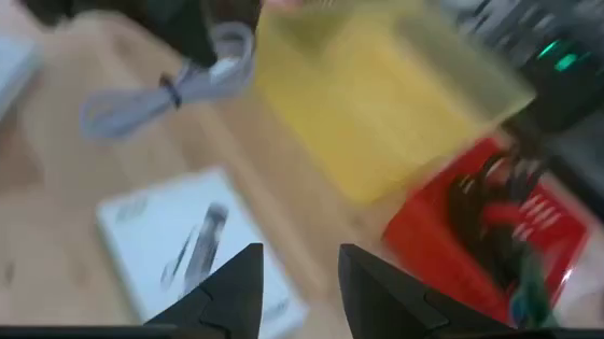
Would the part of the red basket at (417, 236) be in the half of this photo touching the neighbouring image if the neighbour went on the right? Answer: Yes.
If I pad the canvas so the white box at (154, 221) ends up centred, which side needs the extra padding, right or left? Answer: Left.
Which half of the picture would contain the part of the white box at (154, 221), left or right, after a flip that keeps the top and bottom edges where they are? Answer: Right.
